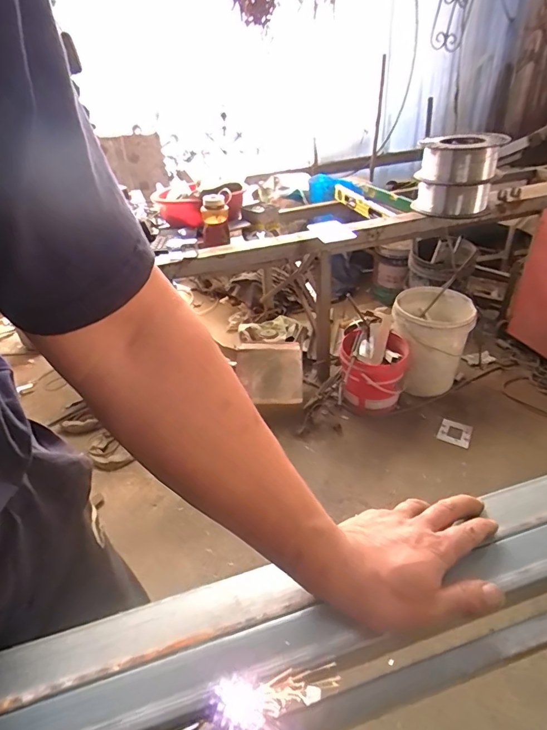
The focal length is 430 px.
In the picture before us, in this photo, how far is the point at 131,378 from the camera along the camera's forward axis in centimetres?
27.0

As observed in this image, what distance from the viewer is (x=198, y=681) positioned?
319 mm

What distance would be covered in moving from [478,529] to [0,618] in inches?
16.80

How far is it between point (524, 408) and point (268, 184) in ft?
5.343

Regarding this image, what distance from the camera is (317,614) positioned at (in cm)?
35.0

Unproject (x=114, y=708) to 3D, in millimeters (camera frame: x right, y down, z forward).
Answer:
(-114, 246, 308)

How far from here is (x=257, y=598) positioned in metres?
0.365

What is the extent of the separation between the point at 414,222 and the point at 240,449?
4.149 feet

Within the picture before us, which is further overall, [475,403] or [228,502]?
[475,403]

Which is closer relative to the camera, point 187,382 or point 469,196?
point 187,382

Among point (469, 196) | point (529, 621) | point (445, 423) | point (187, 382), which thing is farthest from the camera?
point (445, 423)

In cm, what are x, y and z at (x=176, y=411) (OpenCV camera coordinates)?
(-6.2, 3.0, 27.9)

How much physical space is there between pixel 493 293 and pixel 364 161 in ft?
3.784

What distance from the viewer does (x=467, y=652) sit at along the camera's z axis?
0.344m

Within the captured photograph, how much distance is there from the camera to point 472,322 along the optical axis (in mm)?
1523

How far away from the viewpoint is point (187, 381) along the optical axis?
0.280 m

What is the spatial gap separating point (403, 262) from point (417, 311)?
46.5 cm

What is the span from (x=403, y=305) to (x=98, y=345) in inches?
64.54

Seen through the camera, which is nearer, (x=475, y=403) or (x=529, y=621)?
(x=529, y=621)

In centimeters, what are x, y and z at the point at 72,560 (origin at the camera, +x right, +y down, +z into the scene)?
(-21.7, 21.1, 46.5)

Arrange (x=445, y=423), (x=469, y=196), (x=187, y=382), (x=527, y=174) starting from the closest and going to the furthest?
(x=187, y=382) → (x=469, y=196) → (x=445, y=423) → (x=527, y=174)

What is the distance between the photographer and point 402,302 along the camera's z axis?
5.724 ft

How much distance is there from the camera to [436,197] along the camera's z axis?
1422 millimetres
